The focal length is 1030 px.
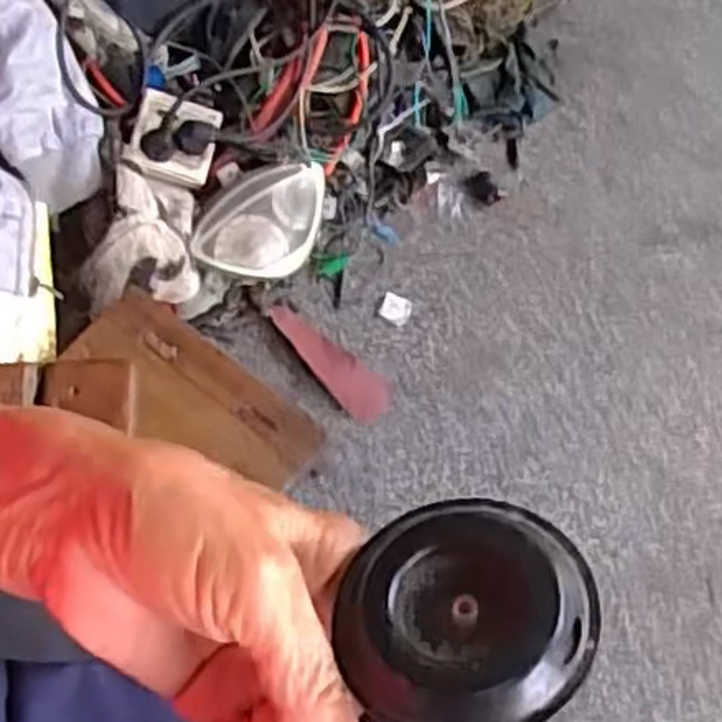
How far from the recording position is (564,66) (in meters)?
1.279

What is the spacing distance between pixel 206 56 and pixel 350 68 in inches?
6.48

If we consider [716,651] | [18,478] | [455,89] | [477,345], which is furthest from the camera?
[455,89]

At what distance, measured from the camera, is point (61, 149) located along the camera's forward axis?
41.08 inches

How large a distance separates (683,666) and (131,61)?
0.855 m

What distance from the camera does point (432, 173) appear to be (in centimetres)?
119.7

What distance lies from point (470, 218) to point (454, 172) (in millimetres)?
58

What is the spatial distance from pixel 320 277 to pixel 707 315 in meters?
0.432

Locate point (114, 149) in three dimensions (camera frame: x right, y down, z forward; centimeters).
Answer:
(-26.0, -22.3, 108.0)

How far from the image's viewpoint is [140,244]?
101.6 cm

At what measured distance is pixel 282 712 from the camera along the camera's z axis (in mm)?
261

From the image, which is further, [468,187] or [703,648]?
[468,187]

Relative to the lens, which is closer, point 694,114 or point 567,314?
point 567,314

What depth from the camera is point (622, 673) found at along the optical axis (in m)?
0.997

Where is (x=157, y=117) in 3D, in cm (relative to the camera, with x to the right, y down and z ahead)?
(-21.8, -26.0, 109.6)

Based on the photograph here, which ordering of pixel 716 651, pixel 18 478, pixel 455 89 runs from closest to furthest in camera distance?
pixel 18 478 → pixel 716 651 → pixel 455 89

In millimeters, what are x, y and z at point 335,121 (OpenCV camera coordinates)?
(-29, -272, 1166)

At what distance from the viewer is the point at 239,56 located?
117.5 centimetres

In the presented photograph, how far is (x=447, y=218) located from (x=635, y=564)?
0.439 m

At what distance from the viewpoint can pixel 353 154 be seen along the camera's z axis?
116.5cm

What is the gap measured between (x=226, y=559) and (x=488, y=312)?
889 mm

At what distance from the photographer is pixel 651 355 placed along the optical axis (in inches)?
44.22

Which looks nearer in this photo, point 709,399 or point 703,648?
point 703,648
